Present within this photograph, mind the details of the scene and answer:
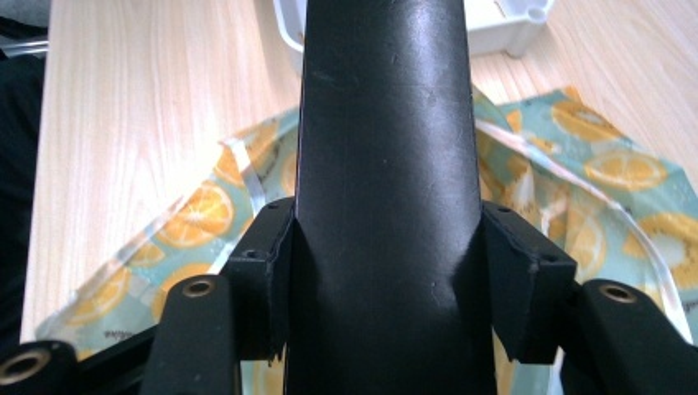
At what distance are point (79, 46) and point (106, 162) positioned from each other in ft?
0.373

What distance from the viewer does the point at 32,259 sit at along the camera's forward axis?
0.727 ft

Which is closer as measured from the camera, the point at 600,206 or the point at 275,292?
the point at 275,292

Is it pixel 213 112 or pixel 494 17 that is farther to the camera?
pixel 494 17

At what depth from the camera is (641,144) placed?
0.872ft

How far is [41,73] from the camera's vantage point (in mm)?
328

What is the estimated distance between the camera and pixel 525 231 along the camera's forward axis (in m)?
0.078

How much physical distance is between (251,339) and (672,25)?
42.3 cm

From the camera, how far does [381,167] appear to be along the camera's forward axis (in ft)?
0.296

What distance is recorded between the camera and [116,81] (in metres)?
0.274

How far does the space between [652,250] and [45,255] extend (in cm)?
34.9

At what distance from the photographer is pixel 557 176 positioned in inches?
8.32

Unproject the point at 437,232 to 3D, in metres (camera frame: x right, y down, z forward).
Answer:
(0.021, 0.009, 0.086)

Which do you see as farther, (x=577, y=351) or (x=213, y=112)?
(x=213, y=112)

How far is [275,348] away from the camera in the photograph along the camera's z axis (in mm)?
73

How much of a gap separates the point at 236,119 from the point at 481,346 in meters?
0.235

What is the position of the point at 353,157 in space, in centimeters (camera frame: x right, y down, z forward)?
(0.1, -1.0, 9.1)

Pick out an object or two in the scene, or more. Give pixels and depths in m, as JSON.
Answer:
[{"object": "box", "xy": [387, 165], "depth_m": 0.090}]
